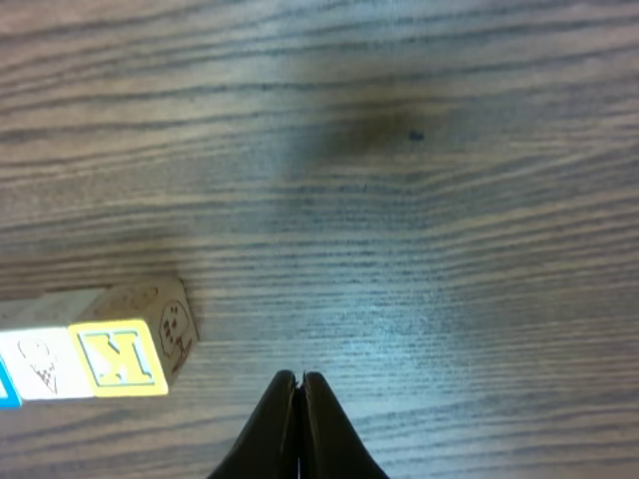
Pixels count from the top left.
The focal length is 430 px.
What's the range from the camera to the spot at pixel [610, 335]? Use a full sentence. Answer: The spot at pixel [610, 335] is at a depth of 15.4 cm.
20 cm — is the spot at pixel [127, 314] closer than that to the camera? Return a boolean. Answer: True
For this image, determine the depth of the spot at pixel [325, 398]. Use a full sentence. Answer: From the lens, the spot at pixel [325, 398] is about 7.8 cm away.
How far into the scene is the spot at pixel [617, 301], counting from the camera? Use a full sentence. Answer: From the viewpoint of this photo, the spot at pixel [617, 301] is 15.0 cm away.
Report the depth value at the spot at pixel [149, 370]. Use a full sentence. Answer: The spot at pixel [149, 370] sits 14.0 cm from the camera.
